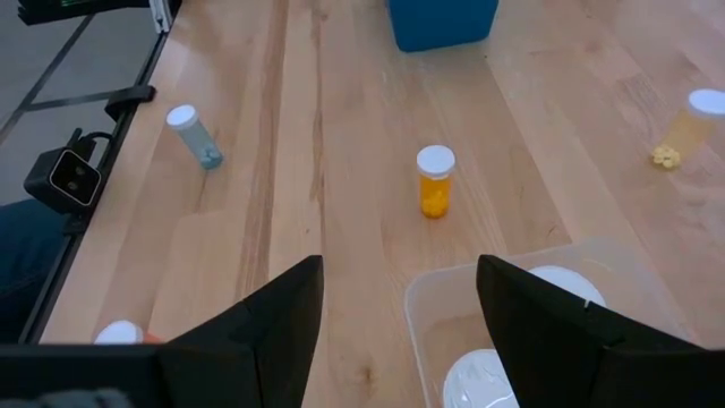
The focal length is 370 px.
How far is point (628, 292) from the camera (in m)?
0.244
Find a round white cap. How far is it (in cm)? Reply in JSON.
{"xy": [706, 100], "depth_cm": 25.1}
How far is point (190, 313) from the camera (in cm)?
27.9
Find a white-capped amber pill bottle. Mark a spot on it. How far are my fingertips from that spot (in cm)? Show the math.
Where the fingertips would meet: at (400, 268), depth ≈ 10.9 cm
White-capped amber pill bottle: at (436, 158), depth ≈ 25.5 cm
Forward = object depth - fingertip depth = 25.5 - 10.9 = 14.6 cm
Right of the fingertips ≈ 4.0 cm
Down from the fingertips ≈ -5.2 cm
Total distance = sqrt(forward^2 + right^2 + down^2) = sqrt(14.6^2 + 4.0^2 + (-5.2)^2) = 16.0 cm
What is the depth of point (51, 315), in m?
0.294
